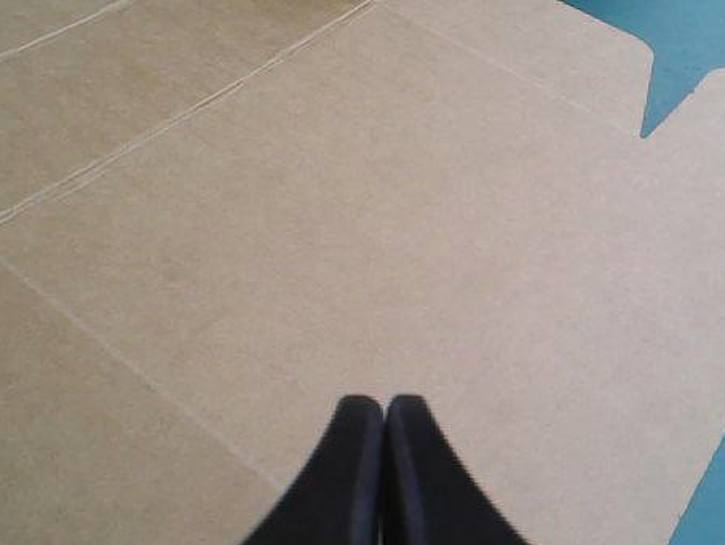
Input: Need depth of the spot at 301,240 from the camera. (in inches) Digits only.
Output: 13.3
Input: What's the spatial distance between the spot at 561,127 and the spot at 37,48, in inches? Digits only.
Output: 10.6
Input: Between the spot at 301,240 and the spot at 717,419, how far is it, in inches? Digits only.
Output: 7.2
